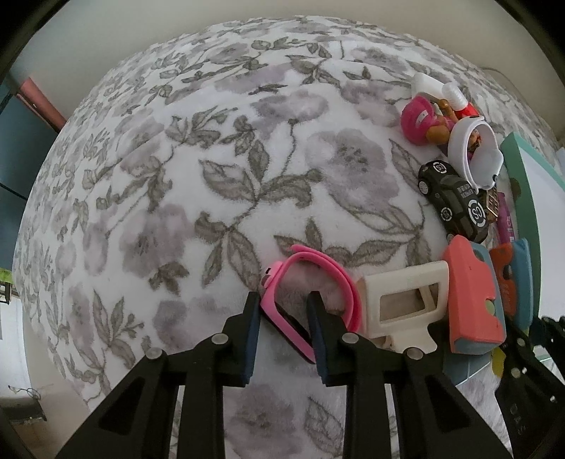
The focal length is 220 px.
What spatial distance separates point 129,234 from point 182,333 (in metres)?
0.098

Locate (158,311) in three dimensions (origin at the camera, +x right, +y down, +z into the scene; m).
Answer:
(-0.090, 0.050, 0.134)

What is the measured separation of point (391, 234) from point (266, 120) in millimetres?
135

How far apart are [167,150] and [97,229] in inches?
4.29

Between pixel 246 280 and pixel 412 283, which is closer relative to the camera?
pixel 412 283

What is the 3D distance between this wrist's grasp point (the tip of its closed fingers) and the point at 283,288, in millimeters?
7

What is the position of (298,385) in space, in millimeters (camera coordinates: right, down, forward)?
(11, 88, 113)

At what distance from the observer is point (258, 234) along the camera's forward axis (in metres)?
0.140

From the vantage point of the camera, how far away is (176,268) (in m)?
0.140

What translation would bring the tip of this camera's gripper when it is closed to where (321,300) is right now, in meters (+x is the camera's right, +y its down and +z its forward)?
(0.021, -0.004, -0.021)

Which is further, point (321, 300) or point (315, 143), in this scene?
point (315, 143)

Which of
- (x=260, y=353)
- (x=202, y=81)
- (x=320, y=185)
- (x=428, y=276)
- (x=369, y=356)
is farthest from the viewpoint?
(x=202, y=81)

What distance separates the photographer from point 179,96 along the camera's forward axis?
197 mm

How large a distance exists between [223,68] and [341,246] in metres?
0.260

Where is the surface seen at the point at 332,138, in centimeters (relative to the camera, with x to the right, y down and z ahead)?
(4.0, -8.1, 15.3)

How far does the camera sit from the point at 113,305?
0.140 metres

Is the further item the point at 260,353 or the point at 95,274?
the point at 95,274

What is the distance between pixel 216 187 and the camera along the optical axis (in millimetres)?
153

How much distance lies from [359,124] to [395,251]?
10.9 centimetres

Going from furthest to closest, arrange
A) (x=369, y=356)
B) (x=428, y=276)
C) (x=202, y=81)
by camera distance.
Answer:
(x=202, y=81), (x=428, y=276), (x=369, y=356)

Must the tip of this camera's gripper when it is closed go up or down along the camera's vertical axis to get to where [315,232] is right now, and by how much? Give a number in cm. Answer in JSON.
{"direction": "up", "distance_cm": 4.1}

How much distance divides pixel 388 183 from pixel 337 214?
48mm

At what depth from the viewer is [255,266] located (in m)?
0.135

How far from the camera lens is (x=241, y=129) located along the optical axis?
0.165m

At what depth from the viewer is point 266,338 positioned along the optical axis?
12.3cm

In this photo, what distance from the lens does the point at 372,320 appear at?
9.7 centimetres

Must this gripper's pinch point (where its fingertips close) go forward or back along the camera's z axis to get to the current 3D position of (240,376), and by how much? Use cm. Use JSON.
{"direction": "back", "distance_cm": 6.9}
